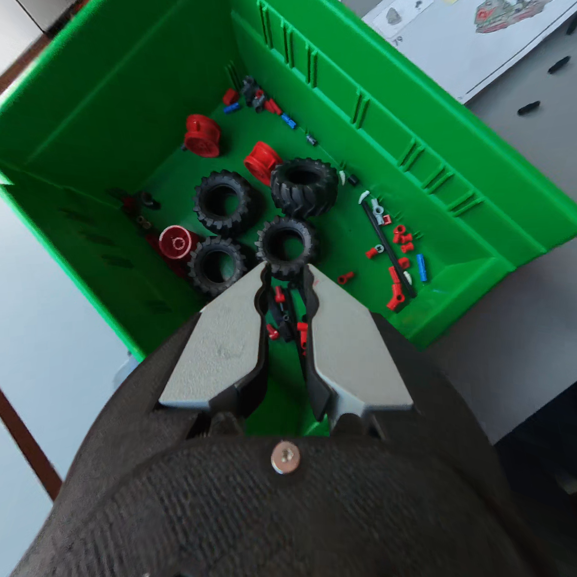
Figure out whether the spot at 121,311 or the spot at 297,220 is nearer the camera. spot at 121,311
the spot at 174,133 vs the spot at 407,458, which is further away spot at 174,133
Distance from camera to the spot at 294,363 minus distance to the spot at 375,67: what is it (centimetres)? 8.7
How far is the spot at 156,404 from me, looking through this camera (centimetres)? 6.3
